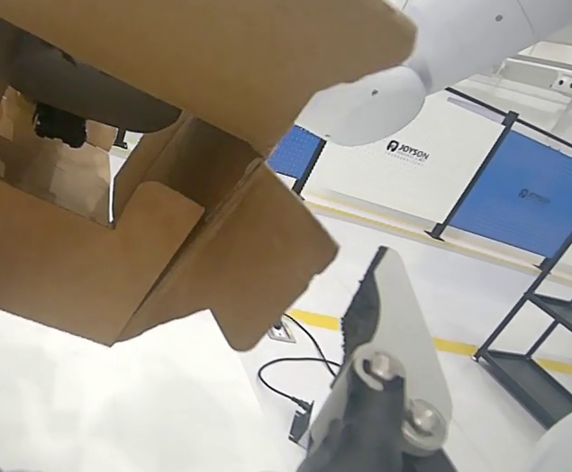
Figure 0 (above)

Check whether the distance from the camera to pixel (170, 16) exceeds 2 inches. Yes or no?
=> yes
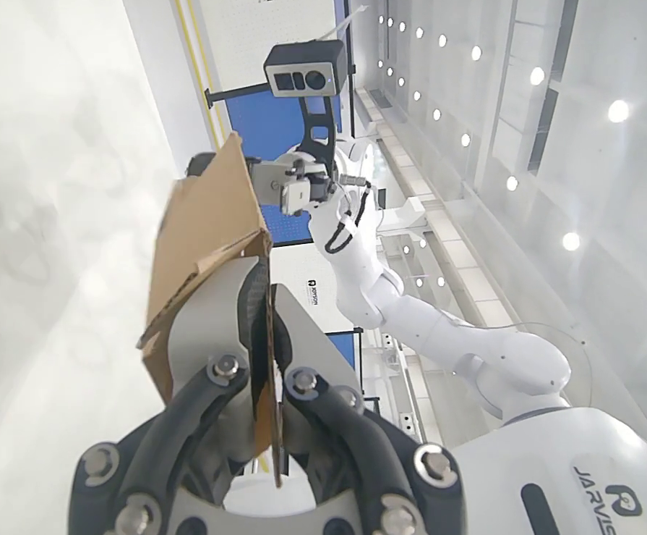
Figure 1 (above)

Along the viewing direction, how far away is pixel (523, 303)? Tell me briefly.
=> It's 205.4 inches away.
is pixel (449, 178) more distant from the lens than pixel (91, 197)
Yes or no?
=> yes
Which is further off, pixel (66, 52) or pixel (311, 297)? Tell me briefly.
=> Probably pixel (311, 297).
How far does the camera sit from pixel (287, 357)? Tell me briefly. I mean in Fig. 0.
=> Pixel (287, 357) sits about 66.6 inches away.
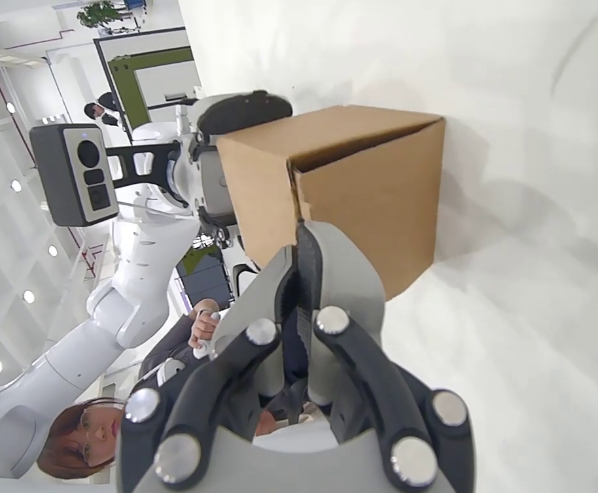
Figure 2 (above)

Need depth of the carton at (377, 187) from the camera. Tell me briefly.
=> I'd say 5.0 inches.
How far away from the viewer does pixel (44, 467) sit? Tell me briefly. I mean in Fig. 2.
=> About 26.8 inches from the camera.
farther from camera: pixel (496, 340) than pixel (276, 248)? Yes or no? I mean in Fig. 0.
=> yes
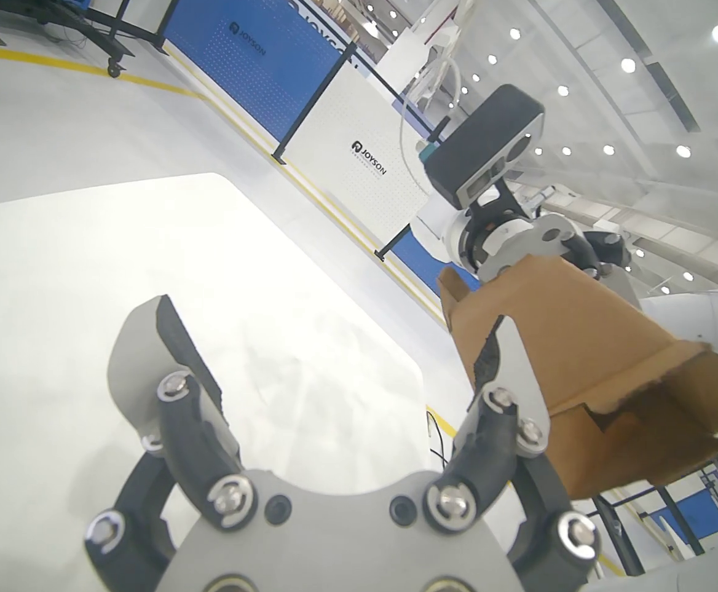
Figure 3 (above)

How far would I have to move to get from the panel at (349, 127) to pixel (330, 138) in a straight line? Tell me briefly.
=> Around 8.1 inches.
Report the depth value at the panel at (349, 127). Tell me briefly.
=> I'd estimate 107.1 inches.
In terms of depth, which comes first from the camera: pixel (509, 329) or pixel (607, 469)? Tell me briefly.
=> Pixel (509, 329) is in front.
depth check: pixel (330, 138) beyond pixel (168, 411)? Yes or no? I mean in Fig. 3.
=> yes
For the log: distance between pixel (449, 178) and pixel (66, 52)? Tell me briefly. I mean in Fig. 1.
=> Looks like 266.8 inches.
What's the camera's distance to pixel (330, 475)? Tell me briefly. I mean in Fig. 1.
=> 3.0 inches or so.
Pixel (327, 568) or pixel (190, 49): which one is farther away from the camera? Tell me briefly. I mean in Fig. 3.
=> Looks like pixel (190, 49).
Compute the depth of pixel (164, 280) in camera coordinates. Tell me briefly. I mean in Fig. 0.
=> The camera is 4.7 inches from pixel (164, 280).
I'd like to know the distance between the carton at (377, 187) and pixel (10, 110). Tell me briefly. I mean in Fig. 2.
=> Approximately 320.5 inches.
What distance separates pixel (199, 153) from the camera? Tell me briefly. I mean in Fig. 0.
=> Maybe 4.7 inches.
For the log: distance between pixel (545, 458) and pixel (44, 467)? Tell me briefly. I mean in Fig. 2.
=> I get 38.5 inches.
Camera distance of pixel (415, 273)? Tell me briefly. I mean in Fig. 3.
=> 132.8 inches or so.
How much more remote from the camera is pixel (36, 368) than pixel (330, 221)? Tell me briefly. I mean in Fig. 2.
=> Roughly 14.4 inches farther from the camera.
